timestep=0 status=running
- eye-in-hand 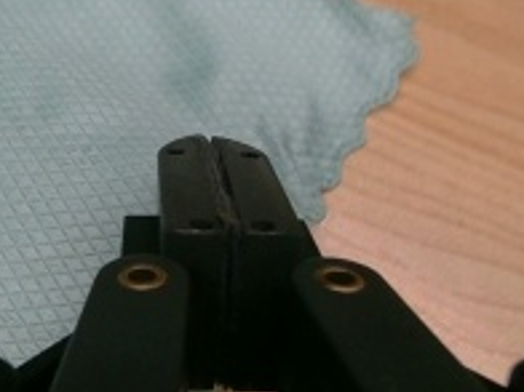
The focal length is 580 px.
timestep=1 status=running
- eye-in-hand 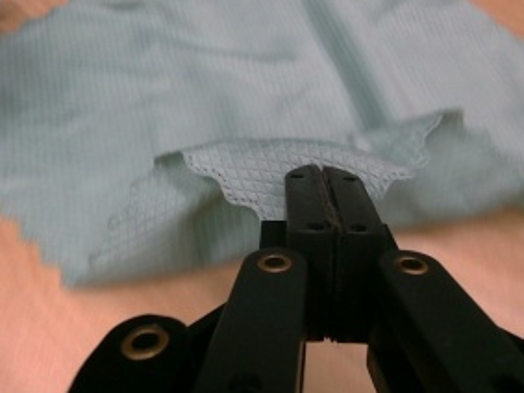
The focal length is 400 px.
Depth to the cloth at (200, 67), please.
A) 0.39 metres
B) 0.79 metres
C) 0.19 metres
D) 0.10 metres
C
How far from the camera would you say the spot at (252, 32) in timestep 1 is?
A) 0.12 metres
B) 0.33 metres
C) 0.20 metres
C
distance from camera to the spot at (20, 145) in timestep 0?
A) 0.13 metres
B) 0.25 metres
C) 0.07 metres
A
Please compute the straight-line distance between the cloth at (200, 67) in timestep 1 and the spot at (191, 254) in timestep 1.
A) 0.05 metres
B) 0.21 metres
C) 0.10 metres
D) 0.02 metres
C
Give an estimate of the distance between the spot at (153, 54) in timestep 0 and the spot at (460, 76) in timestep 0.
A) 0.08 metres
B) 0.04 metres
A
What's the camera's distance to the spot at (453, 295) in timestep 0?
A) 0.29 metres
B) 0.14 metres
B
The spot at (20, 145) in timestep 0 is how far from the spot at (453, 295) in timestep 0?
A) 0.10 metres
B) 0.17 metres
A
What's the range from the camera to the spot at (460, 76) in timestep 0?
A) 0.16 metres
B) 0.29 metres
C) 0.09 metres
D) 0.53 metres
A
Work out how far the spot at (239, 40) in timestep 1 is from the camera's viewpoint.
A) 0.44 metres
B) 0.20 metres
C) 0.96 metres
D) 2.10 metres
B
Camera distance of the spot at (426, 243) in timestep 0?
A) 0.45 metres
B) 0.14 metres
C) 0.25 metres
B
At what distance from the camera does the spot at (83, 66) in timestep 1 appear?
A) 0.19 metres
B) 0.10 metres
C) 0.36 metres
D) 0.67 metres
A
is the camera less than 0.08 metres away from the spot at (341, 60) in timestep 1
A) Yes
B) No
B
